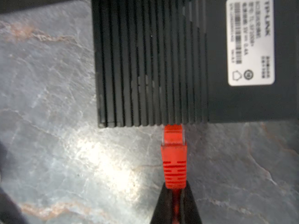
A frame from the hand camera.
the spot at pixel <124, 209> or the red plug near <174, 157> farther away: the spot at pixel <124, 209>
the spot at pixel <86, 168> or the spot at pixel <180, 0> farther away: the spot at pixel <86, 168>
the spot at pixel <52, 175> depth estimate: 11.8 cm
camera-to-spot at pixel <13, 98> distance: 11.8 cm
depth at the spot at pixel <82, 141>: 11.1 cm
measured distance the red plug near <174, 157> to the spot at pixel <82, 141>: 6.6 cm
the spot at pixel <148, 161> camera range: 10.2 cm
